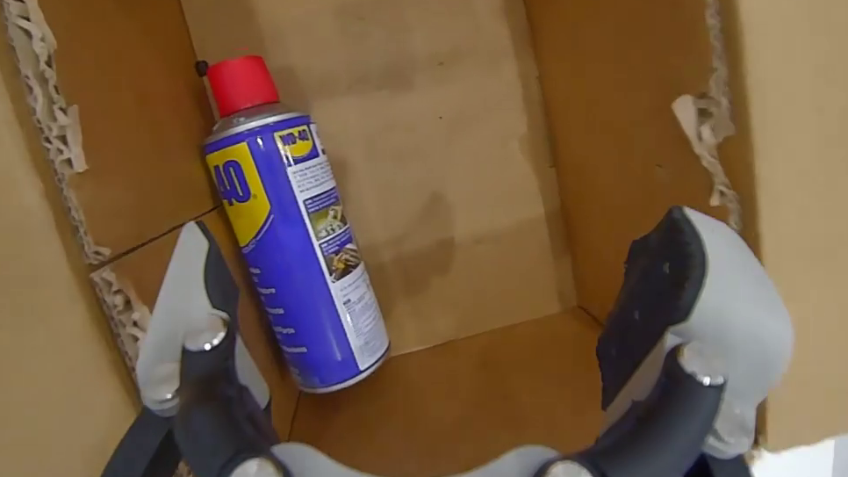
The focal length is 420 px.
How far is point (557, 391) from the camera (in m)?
0.251
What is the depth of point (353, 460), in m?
0.231
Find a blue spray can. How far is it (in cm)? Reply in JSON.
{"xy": [294, 237], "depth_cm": 22.5}
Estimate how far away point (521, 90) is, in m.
0.288
